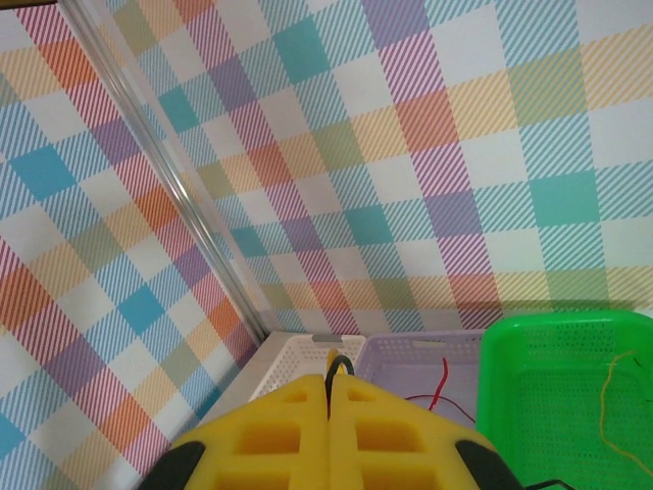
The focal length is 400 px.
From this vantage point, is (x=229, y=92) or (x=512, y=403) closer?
(x=512, y=403)

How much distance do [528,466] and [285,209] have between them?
0.646 m

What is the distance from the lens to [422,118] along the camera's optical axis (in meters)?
0.653

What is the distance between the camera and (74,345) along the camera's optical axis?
2.620ft

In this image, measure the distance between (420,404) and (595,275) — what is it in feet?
1.244

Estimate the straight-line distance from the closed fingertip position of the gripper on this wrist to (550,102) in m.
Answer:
0.614

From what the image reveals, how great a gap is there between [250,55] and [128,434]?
2.719 ft

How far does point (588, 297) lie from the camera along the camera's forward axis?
689 millimetres

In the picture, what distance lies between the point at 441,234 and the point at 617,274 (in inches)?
11.29

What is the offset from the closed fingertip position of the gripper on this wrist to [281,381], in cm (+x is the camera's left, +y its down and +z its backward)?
(9.4, 27.2, -81.9)

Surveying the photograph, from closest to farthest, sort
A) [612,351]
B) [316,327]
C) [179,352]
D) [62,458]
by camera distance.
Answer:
[612,351]
[62,458]
[179,352]
[316,327]

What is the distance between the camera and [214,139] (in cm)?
88.8

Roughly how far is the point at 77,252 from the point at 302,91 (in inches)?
22.07

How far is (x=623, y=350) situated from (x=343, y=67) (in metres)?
0.657

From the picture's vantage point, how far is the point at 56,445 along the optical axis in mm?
757

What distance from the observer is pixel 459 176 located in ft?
2.224

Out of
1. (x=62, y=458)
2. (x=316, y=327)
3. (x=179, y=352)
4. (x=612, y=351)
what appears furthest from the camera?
(x=316, y=327)

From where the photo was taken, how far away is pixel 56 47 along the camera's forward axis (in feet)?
2.686

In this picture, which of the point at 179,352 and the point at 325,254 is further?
the point at 179,352

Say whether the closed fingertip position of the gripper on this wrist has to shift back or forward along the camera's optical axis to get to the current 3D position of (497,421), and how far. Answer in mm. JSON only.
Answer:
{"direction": "forward", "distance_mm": 508}

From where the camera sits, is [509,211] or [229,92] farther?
[229,92]

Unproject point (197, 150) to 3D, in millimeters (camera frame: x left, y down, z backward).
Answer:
(290, -223, -932)

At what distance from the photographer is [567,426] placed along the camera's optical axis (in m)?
0.612

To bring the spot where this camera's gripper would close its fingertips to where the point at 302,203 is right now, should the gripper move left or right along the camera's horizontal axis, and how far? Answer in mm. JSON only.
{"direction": "left", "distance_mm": 43}

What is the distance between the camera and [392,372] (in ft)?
2.793

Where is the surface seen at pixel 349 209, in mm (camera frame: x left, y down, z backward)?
(-57, -75, -823)

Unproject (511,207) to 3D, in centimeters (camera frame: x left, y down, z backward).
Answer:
(-31.8, -6.5, -66.7)
